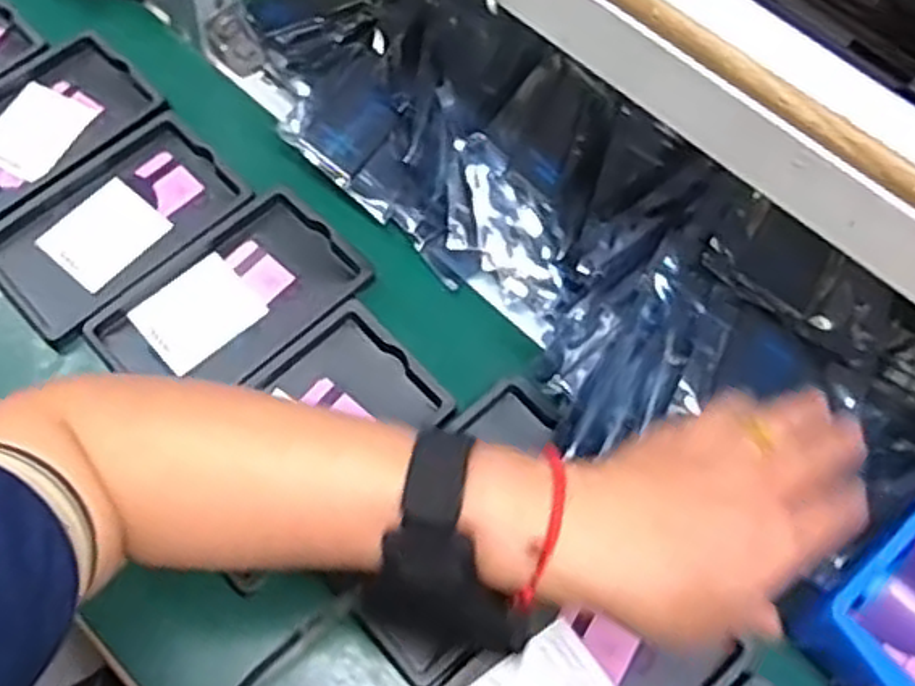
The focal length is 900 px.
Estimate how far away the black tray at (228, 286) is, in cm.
56.1
